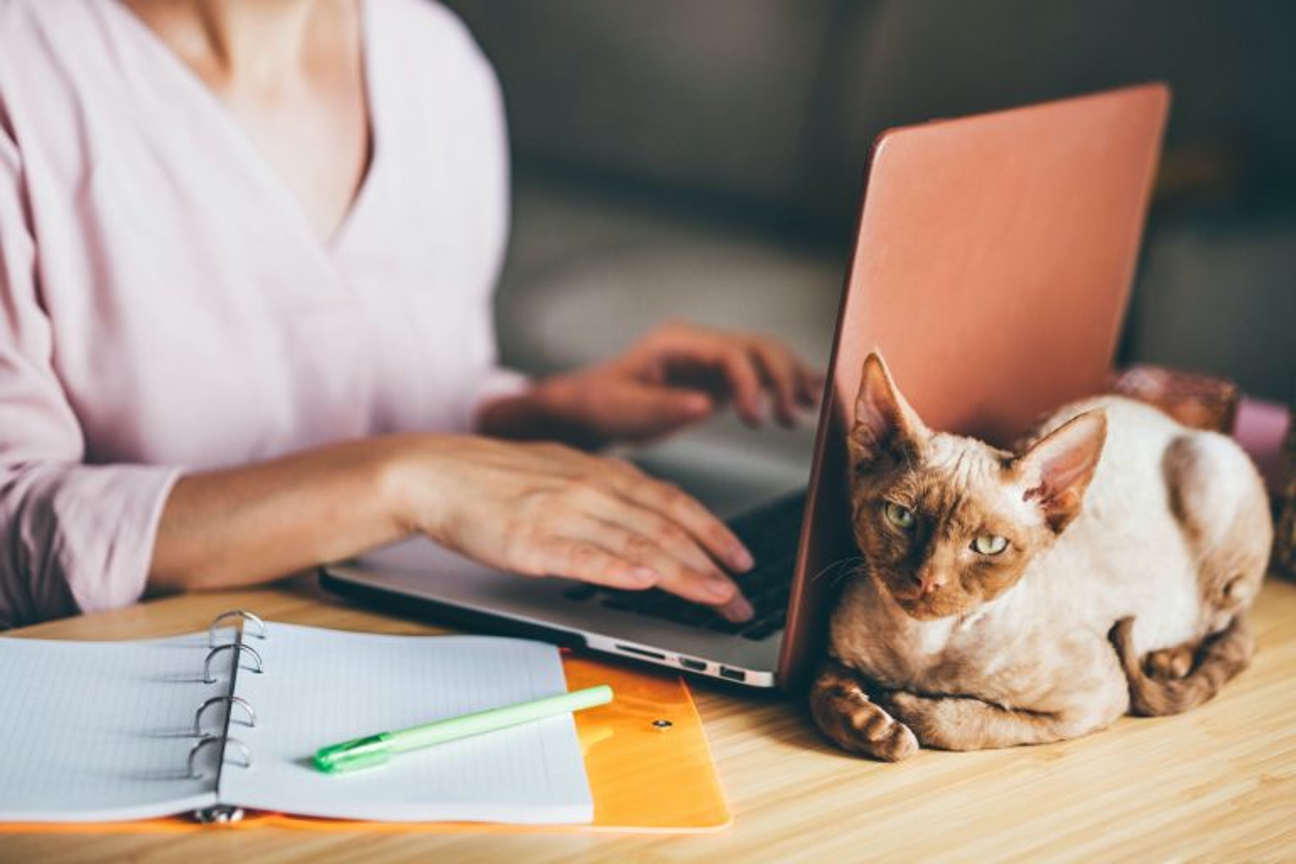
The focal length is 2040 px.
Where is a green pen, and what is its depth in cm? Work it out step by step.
Pixel: (453, 731)
Edges: (314, 761), (611, 691)
Apparent size = √((611 − 314)² + (761 − 691)²) = 305 px
True size ≈ 13.1 cm
Distance from the camera = focal length × true size / apparent size = 2040 × 13.1 / 305 = 87.6 cm
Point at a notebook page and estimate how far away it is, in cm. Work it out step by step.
Pixel: (405, 697)
Edges: (237, 714), (577, 745)
Apparent size = √((577 − 237)² + (745 − 714)²) = 341 px
True size ≈ 14.9 cm
Distance from the camera = focal length × true size / apparent size = 2040 × 14.9 / 341 = 89.1 cm
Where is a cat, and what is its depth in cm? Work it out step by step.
Pixel: (1036, 577)
Edges: (831, 628), (1269, 517)
Apparent size = √((1269 − 831)² + (628 − 517)²) = 452 px
True size ≈ 20.1 cm
Distance from the camera = focal length × true size / apparent size = 2040 × 20.1 / 452 = 90.7 cm
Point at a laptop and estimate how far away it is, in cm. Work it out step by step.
Pixel: (949, 333)
Edges: (564, 643), (1165, 117)
Apparent size = √((1165 − 564)² + (643 − 117)²) = 799 px
True size ≈ 38.3 cm
Distance from the camera = focal length × true size / apparent size = 2040 × 38.3 / 799 = 97.8 cm
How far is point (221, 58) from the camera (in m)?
1.262
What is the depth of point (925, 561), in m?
0.860
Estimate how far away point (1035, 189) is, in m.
0.980
